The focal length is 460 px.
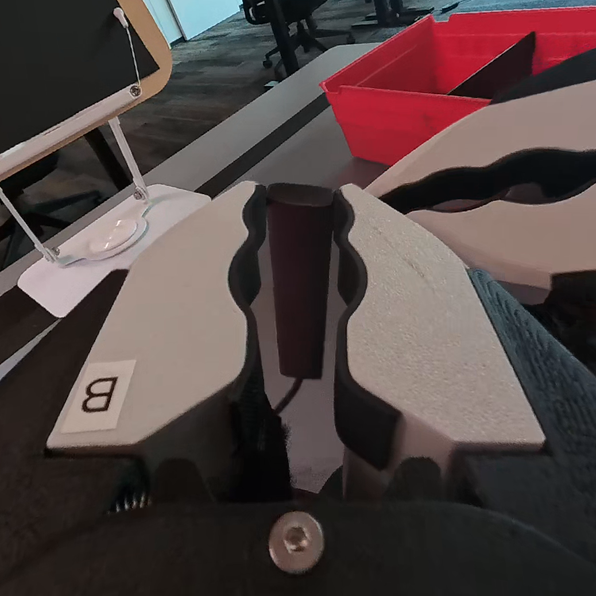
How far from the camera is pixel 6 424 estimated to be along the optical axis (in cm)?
7.3

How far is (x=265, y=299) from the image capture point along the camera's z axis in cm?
42.8

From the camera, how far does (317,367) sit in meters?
0.17

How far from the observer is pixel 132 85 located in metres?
0.48

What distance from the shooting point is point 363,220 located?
0.12 meters

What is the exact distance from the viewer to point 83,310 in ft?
0.30

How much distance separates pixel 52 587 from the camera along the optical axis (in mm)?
52

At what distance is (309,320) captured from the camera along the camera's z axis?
0.15 meters

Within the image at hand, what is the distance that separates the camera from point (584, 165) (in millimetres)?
130
